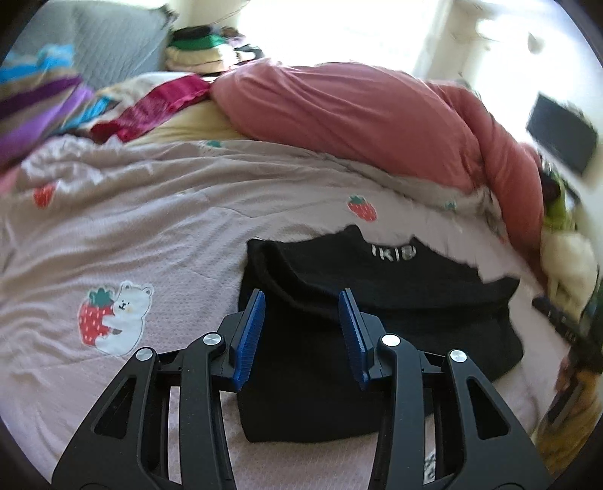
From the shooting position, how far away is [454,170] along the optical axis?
0.484m

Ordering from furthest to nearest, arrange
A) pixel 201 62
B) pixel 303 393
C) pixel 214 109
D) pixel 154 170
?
pixel 201 62, pixel 214 109, pixel 154 170, pixel 303 393

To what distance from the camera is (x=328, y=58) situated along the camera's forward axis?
214.6 centimetres

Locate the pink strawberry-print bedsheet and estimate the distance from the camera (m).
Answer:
(151, 234), 0.250 m

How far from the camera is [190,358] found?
6.5 cm

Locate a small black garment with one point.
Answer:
(407, 302)

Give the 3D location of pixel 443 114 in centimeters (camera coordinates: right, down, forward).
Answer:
(33.5, -29.7, 41.2)

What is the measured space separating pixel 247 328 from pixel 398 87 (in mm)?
544

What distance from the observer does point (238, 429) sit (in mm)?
127

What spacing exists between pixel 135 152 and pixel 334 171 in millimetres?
393

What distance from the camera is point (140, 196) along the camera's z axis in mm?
281

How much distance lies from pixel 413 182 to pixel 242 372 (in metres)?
0.522

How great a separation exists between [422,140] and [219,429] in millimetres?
565

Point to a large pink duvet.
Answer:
[358,113]

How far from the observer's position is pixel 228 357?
7.1 cm

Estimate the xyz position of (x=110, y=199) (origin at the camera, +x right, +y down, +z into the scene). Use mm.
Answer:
(-289, -63, 261)

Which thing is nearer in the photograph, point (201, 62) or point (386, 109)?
point (386, 109)

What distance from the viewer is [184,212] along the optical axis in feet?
0.939

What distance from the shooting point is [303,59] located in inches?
83.04

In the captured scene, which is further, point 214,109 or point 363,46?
point 363,46
